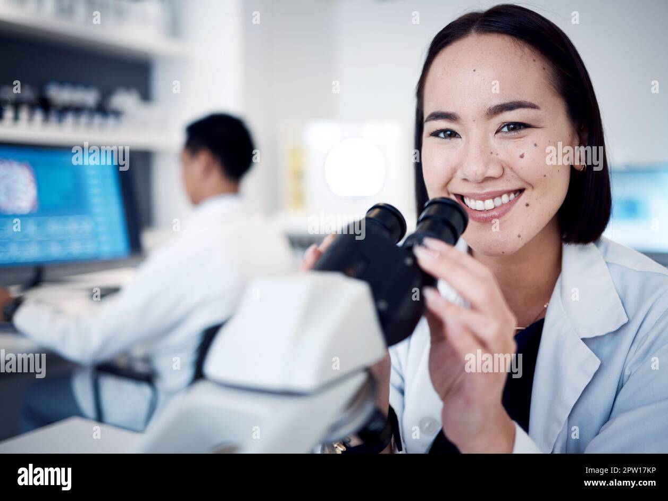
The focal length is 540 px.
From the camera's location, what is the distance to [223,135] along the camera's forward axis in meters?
1.28

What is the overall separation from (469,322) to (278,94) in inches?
83.1

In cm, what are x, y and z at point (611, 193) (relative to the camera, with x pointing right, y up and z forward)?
(35, 7, 68)

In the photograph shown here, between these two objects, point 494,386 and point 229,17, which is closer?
point 494,386

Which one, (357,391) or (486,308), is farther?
(486,308)

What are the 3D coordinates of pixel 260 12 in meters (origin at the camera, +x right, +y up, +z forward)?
(-0.30, 0.98, 2.20)

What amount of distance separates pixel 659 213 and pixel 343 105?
3.92 ft

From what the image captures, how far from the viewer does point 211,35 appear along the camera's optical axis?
2.03 metres

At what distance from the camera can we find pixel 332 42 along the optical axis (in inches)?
87.4

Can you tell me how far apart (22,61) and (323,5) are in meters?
1.28

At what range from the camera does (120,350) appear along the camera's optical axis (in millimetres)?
1062

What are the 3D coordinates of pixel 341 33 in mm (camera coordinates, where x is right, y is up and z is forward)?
(15, 429, 1062)

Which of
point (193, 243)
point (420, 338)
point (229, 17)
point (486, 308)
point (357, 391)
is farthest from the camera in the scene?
point (229, 17)

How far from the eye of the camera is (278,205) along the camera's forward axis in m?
2.42

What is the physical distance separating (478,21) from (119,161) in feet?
4.16

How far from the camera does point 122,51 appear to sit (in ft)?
6.25

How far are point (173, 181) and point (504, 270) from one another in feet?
5.44

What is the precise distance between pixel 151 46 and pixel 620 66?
1.70 metres

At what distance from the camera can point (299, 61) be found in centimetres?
235

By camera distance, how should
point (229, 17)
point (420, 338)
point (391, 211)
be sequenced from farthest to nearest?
point (229, 17), point (420, 338), point (391, 211)

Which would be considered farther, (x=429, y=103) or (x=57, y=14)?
(x=57, y=14)

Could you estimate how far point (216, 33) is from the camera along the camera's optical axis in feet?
6.66

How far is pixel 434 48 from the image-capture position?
0.58m
